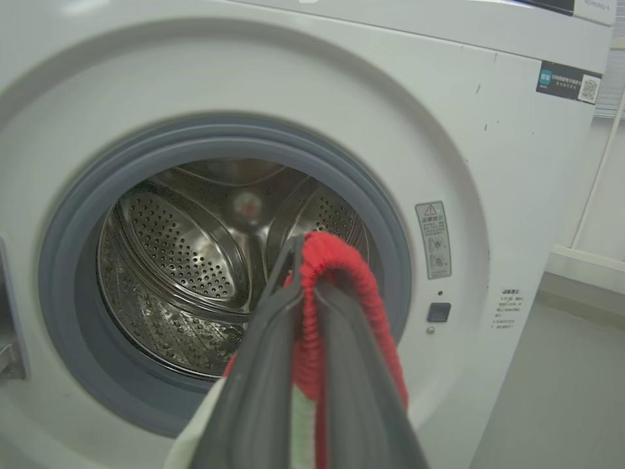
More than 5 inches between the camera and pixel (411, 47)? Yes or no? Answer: Yes
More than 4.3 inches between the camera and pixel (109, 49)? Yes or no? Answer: Yes
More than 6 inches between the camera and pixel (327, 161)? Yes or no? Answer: Yes
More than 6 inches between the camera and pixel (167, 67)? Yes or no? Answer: Yes
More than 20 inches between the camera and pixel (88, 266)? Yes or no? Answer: No
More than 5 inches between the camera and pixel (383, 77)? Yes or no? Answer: Yes
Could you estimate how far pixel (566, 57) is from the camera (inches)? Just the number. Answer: 9.8
